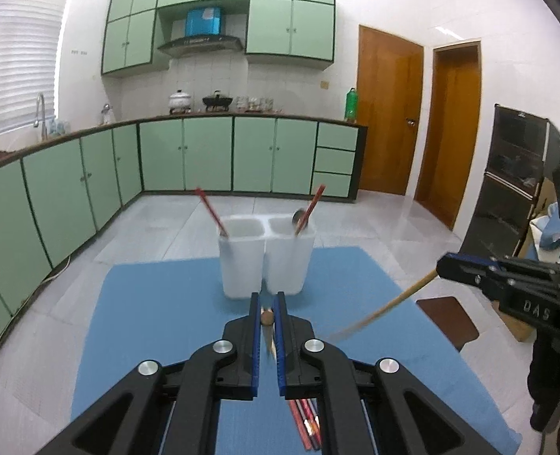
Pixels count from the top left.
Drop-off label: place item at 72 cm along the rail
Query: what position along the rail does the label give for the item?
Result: The label says 72 cm along the rail.
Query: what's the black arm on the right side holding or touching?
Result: a long tan stick-like object
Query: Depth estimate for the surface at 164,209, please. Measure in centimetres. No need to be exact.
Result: 186
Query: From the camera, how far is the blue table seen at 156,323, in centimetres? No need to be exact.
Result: 32
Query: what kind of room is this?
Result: a kitchen
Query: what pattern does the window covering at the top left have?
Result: It has thin horizontal slats.
